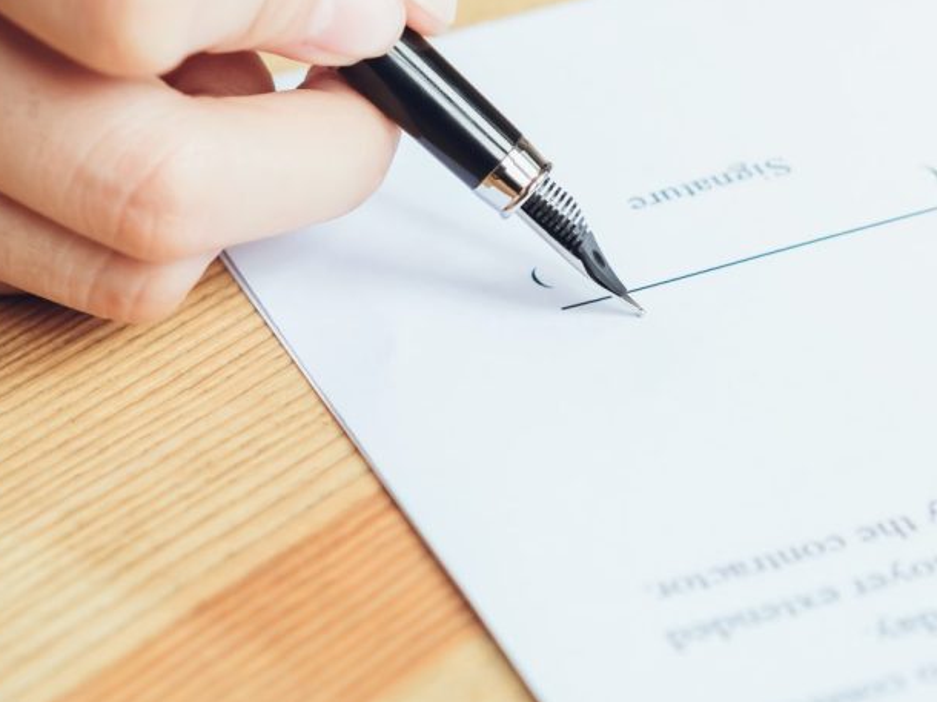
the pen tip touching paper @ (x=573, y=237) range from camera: 0.300 m
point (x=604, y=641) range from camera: 0.266 m
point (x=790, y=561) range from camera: 0.270 m
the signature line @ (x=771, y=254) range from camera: 0.305 m
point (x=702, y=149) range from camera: 0.320 m
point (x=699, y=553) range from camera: 0.272 m
